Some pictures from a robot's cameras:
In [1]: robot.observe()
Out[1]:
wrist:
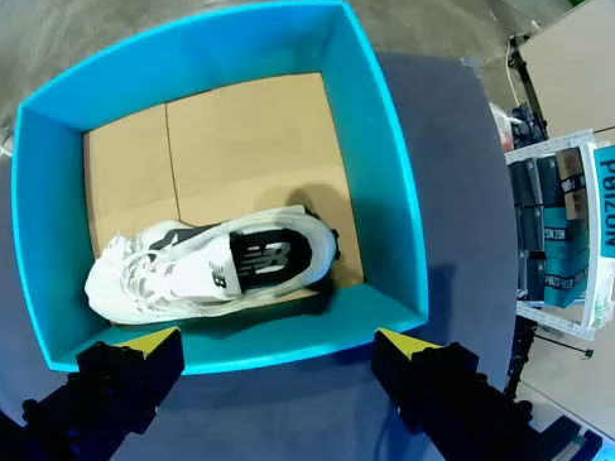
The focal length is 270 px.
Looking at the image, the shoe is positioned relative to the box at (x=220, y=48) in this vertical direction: down.
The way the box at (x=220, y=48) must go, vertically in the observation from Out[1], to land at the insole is down.
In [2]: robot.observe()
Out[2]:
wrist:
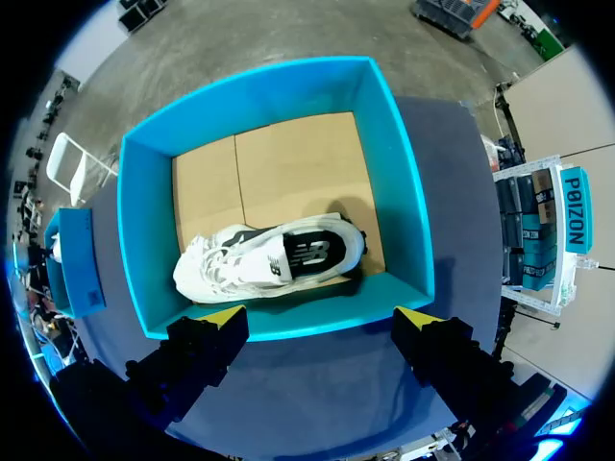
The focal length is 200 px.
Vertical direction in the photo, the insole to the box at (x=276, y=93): up.
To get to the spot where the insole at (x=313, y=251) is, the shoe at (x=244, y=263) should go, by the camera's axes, 80 millimetres right, 11 millimetres up and 44 millimetres forward.
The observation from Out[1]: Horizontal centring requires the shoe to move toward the right.
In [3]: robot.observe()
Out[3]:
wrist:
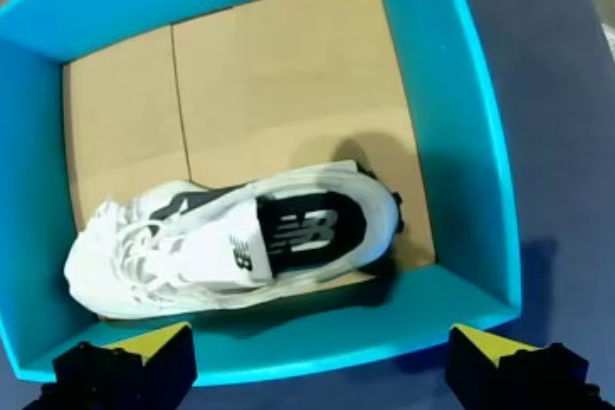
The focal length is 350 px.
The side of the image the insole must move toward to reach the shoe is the left.
